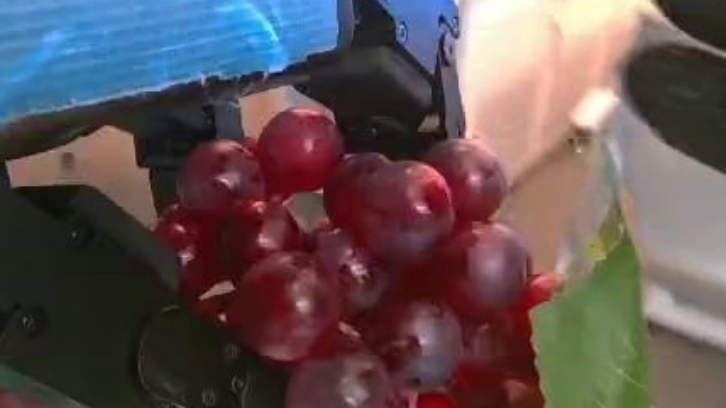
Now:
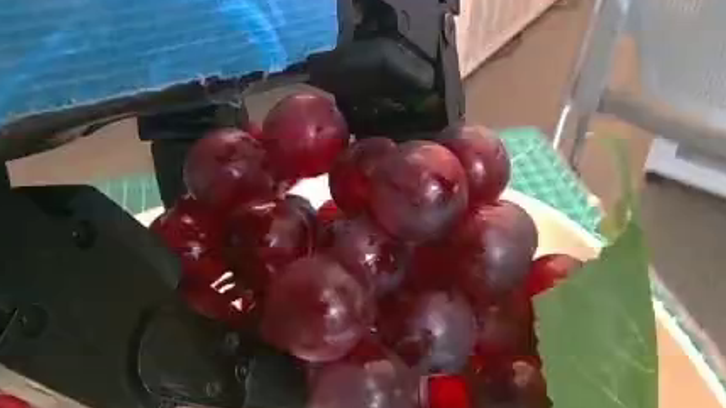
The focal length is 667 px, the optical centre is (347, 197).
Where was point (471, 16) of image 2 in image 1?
hidden
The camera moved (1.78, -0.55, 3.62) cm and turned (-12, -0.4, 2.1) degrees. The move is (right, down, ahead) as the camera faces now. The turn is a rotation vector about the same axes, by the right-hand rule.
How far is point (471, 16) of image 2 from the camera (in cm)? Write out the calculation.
Same point in image 1: hidden, so can't triangulate
Depth ≈ 204.3 cm
